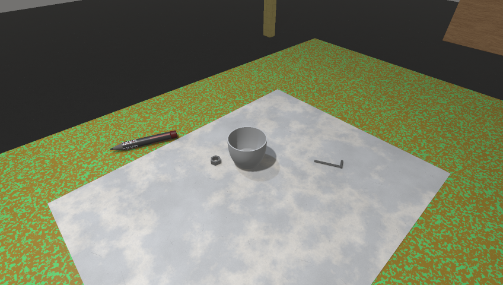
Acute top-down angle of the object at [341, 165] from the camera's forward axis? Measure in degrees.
70°

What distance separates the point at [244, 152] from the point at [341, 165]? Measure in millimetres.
137 mm

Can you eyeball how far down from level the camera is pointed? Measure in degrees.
40°

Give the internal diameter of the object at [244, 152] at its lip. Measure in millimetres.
50 mm

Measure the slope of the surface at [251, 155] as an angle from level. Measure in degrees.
88°

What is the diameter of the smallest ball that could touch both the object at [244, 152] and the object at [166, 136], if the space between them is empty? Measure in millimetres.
96 mm

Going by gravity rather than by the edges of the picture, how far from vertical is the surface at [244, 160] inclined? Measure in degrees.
7°

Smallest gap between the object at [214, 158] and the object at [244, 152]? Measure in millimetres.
16 mm

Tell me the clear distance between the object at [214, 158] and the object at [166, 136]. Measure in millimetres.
75 mm

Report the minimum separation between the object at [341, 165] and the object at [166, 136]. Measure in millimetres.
210 mm

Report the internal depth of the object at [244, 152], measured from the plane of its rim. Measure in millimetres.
35 mm

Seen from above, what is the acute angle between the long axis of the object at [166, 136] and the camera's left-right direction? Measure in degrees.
22°

